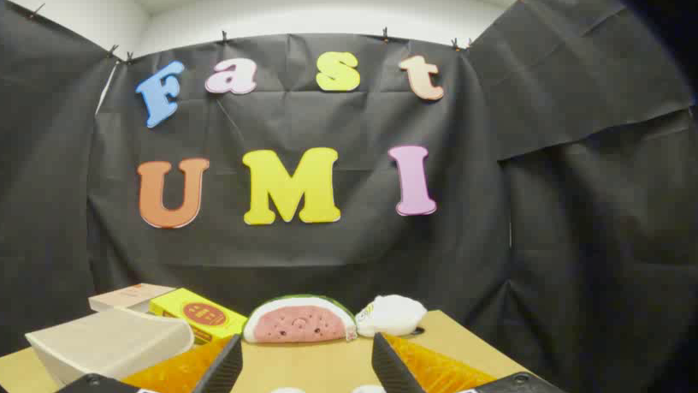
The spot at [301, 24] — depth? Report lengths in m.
1.187 metres
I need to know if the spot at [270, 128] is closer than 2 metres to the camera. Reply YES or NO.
YES
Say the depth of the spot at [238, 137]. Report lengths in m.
1.039 metres
